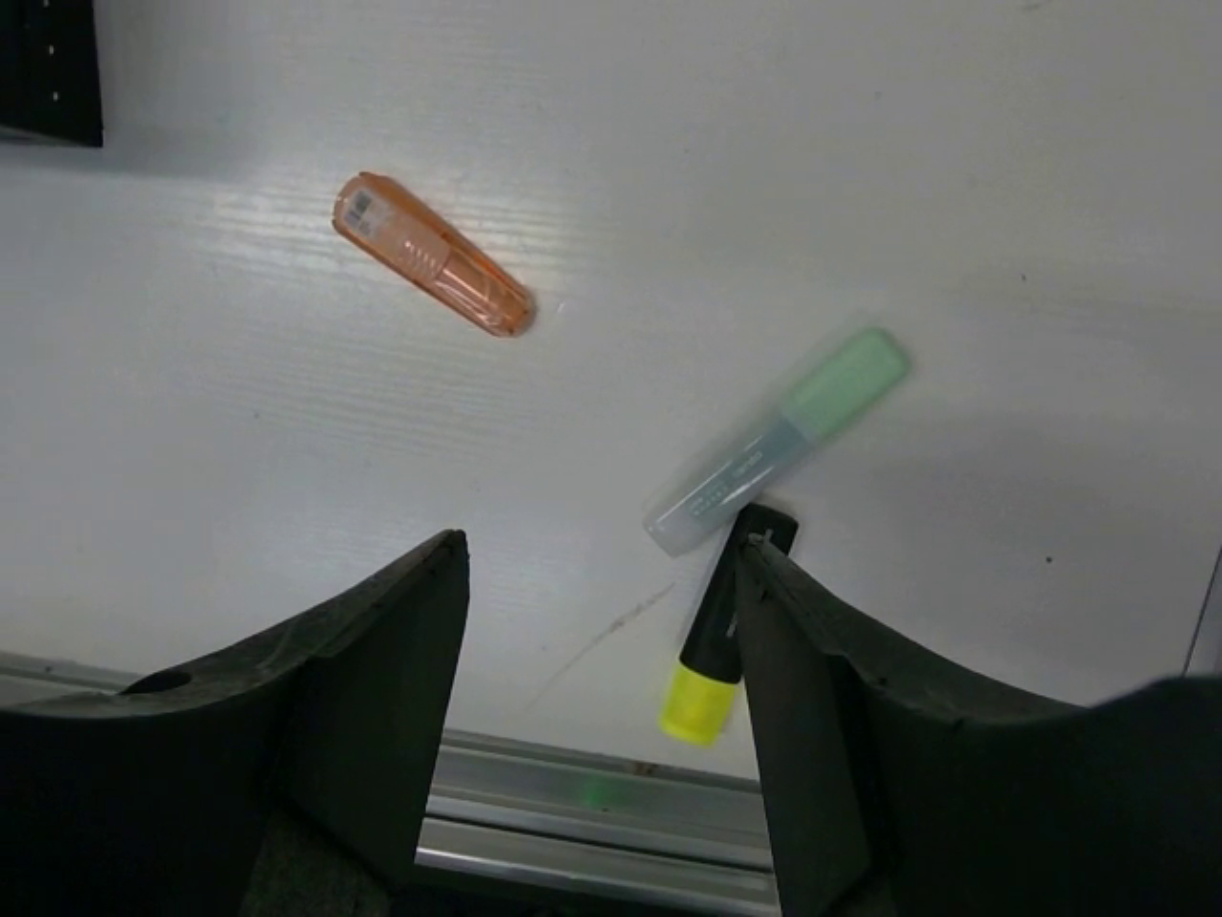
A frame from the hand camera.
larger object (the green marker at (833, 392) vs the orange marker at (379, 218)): green marker
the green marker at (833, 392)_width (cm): 2.5
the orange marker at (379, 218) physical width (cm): 2.5
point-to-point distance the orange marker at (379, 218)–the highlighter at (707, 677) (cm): 22.4
